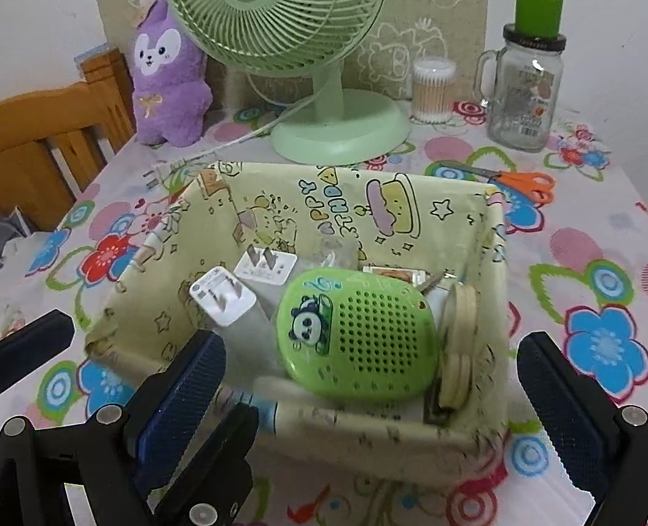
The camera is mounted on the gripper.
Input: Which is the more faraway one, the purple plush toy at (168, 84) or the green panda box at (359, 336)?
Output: purple plush toy
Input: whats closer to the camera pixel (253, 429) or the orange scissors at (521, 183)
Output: pixel (253, 429)
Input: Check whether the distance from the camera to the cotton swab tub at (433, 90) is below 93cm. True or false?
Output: true
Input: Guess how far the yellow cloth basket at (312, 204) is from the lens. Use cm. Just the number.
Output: 24.8
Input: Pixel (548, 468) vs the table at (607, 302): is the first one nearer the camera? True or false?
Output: true
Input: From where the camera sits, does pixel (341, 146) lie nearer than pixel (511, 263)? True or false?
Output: false
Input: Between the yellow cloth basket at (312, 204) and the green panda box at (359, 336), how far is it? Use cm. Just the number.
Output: 9.6
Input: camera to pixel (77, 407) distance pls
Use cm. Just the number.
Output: 24.4
